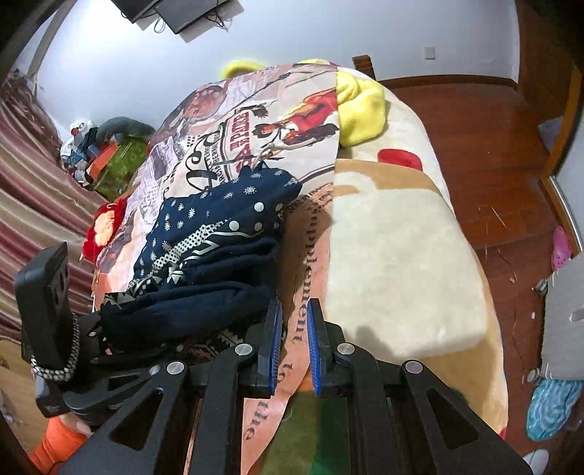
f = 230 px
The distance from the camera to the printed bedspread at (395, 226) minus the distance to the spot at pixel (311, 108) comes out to -16.3 cm.
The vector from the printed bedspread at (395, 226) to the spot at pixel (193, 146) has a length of 47.0 cm.
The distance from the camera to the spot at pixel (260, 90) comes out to 50.6 cm.
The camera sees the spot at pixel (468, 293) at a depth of 16.7 cm.
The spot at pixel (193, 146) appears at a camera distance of 45.4 cm.
